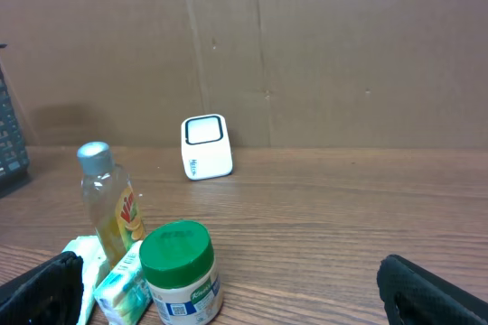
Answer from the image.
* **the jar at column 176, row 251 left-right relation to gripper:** left
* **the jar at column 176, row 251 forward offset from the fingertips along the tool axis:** 13.1 centimeters
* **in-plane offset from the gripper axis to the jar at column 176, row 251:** 5.7 centimeters to the left, 11.0 centimeters down
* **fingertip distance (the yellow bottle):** 25.2 centimeters
